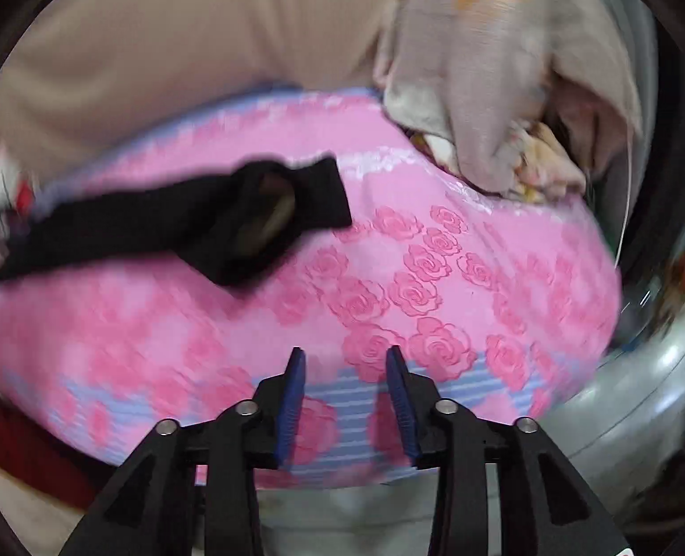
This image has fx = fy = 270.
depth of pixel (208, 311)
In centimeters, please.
16.4

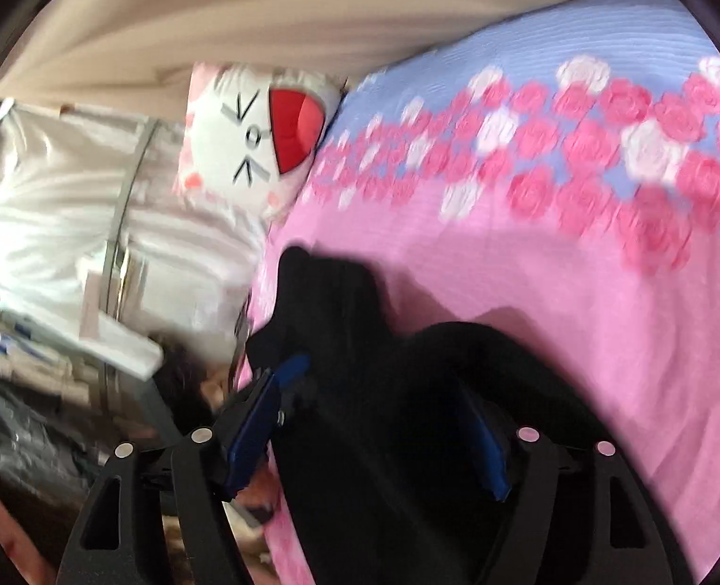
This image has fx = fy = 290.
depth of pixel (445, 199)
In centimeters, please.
18.5

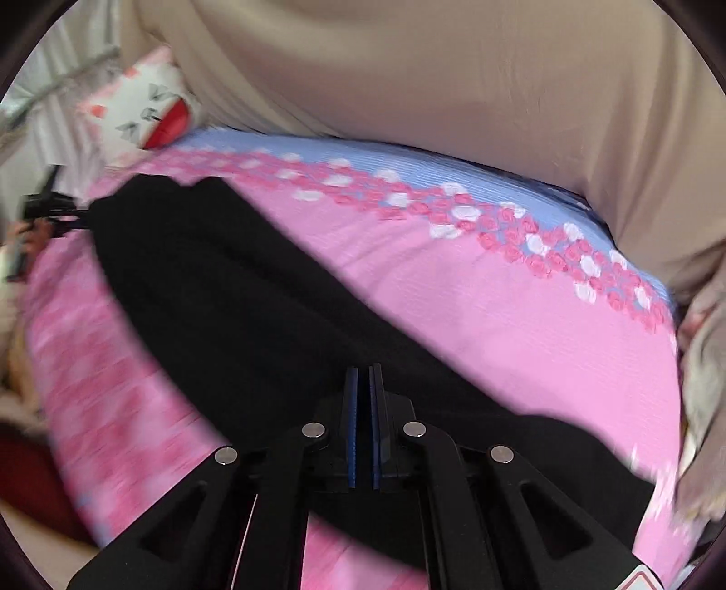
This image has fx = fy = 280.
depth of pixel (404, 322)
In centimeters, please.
24.3

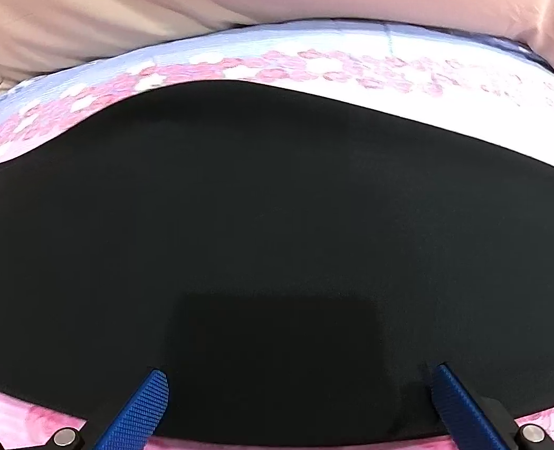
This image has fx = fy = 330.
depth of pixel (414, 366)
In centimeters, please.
11.5

